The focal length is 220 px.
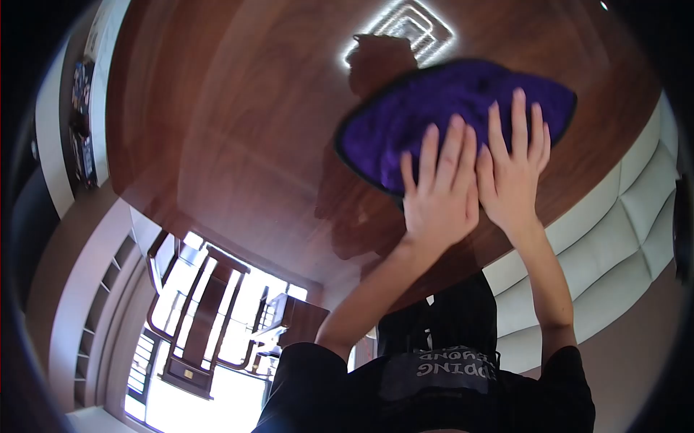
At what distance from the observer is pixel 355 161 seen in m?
0.250

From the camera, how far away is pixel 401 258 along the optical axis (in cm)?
30.0

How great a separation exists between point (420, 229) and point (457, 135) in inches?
4.94

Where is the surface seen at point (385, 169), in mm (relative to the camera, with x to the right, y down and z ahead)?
(37, -68, 243)

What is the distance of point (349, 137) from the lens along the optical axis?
0.754 ft

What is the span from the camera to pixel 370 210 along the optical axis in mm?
308

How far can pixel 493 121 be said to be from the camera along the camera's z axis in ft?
0.608

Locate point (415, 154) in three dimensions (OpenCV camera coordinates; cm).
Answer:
(7.1, -8.5, 23.3)

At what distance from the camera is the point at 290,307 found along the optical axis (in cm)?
86.2

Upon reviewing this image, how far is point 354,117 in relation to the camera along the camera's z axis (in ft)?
0.706

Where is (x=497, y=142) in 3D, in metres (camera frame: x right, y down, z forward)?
(0.163, -0.098, 0.197)

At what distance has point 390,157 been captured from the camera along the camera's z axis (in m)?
0.221

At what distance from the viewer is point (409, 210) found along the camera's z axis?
0.278 m
